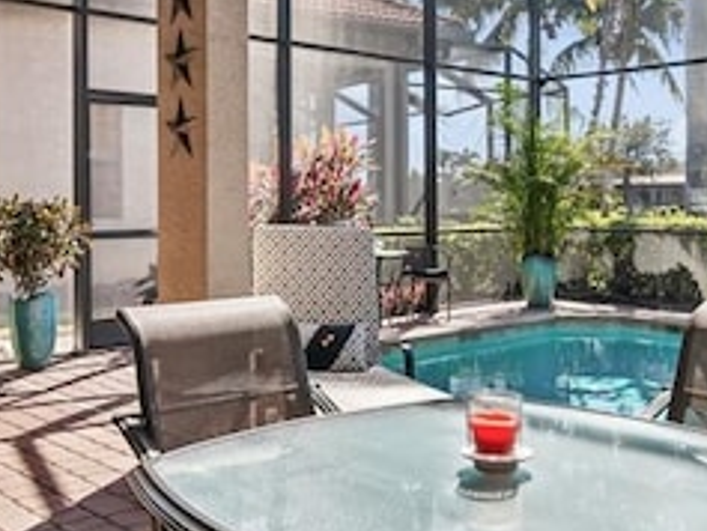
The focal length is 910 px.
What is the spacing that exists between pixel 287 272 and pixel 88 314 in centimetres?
289

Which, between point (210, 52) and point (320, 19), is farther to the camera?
point (320, 19)

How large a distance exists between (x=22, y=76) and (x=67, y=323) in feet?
6.32

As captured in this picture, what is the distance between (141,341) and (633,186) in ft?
27.5

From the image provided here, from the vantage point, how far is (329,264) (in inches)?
189

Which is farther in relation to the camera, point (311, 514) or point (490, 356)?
point (490, 356)

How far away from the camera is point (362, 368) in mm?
4327

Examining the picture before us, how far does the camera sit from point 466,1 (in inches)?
369

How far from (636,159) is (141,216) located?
542 cm

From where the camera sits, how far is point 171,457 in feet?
6.75

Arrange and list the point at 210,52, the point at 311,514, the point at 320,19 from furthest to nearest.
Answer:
the point at 320,19 > the point at 210,52 > the point at 311,514

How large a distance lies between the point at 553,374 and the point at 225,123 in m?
4.69

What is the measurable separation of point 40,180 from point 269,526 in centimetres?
599

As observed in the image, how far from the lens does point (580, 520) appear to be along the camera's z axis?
5.34ft

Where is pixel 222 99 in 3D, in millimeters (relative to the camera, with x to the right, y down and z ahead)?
(-557, -717, 3911)

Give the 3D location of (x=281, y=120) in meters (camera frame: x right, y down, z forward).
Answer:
(-0.62, -1.29, 8.05)

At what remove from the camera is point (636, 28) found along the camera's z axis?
959cm

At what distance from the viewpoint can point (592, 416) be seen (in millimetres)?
2365

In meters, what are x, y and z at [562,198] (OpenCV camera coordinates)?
(2.14, -0.69, 9.12)

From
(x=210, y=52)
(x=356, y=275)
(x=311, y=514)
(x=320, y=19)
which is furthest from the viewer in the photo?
(x=320, y=19)

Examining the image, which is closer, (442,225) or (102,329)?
(102,329)

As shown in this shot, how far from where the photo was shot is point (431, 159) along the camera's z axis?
921 centimetres

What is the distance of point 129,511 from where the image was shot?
148 inches
